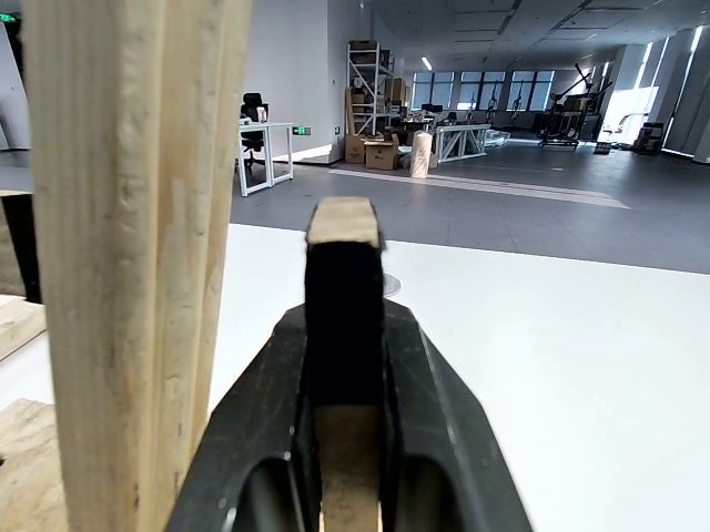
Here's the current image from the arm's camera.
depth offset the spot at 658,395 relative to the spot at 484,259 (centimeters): -16
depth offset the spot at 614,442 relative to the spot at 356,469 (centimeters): 11
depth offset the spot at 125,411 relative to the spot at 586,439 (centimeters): -11
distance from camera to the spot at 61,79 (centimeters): 5
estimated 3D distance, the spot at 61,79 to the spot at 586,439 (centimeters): 24
